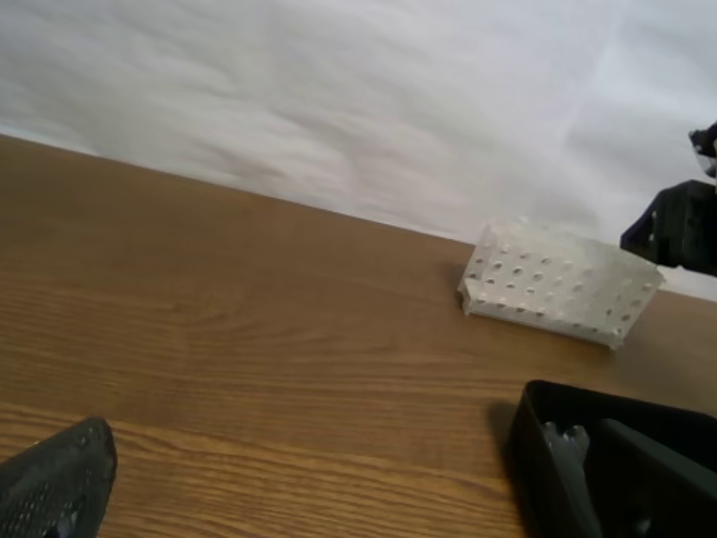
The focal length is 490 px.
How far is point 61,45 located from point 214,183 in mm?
220

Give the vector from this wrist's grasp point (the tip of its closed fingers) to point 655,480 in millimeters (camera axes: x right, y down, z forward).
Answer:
(47, -4, -22)

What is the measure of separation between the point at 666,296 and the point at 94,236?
738 millimetres

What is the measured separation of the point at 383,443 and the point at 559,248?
0.279 meters

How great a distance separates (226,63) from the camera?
54.4 cm

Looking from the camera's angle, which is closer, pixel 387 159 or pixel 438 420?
pixel 438 420

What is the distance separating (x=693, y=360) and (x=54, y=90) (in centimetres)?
80.0

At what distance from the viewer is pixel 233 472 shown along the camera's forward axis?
0.279m

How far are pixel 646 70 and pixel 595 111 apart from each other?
0.219 feet

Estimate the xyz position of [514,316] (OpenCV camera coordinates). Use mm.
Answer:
(164, 50, 513)

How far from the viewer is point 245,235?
0.520m

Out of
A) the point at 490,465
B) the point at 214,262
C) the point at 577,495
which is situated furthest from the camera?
the point at 214,262

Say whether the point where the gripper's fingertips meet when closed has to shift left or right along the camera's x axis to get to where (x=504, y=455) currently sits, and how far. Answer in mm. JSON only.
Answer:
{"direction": "right", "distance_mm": 107}

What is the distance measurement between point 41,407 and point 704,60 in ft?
2.388

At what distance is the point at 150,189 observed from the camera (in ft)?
1.815

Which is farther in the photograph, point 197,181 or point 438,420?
point 197,181

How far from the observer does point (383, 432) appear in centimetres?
33.7

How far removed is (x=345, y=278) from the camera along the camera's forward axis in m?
0.502

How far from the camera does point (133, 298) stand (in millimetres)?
386

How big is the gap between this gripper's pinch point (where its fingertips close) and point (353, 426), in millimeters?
248

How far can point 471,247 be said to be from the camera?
66.5 cm

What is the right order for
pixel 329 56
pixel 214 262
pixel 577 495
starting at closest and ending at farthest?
1. pixel 577 495
2. pixel 214 262
3. pixel 329 56

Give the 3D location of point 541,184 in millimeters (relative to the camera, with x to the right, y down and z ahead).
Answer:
(237, -109, 632)

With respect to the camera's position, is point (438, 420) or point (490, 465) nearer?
point (490, 465)

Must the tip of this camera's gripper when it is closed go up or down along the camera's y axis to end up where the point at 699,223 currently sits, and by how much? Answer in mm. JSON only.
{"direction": "up", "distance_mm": 72}

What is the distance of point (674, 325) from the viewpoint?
627mm

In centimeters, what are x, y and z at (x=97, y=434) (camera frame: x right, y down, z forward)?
(-5.1, 3.2, 9.2)
